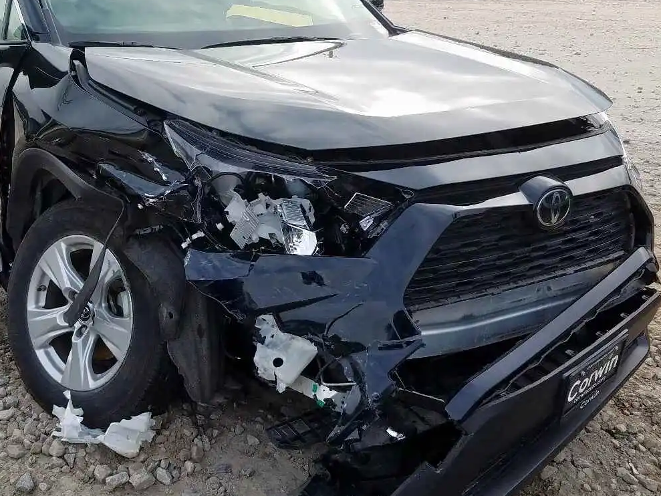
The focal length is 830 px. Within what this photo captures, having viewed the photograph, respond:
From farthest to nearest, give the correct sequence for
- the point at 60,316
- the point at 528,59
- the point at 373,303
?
the point at 528,59 > the point at 60,316 > the point at 373,303

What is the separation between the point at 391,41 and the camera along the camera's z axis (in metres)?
3.59

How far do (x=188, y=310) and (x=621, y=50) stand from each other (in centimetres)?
1186

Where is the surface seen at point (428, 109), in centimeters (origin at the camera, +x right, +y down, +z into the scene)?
(29, -42, 253)

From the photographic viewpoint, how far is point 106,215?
8.63ft

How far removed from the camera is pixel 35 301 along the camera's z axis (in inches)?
116

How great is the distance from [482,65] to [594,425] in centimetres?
142

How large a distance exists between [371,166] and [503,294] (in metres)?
0.54

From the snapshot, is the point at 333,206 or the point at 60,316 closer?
the point at 333,206

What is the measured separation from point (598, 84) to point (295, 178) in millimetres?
8404

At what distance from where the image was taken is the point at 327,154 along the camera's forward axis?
227cm

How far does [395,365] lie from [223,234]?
1.98 ft

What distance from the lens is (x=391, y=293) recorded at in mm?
2126

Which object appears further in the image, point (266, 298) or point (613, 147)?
point (613, 147)

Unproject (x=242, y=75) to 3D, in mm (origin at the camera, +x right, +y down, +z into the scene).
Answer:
(-288, -569, 2700)

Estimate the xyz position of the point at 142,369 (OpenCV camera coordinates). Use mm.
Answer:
(-596, 385, 2595)

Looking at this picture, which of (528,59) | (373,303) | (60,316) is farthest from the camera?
(528,59)

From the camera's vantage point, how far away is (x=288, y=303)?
2.14 metres

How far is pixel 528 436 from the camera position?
2.37m

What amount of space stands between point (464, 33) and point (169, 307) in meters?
13.1

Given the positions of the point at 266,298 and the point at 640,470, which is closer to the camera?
the point at 266,298

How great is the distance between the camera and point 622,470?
9.91 feet

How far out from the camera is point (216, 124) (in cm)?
232
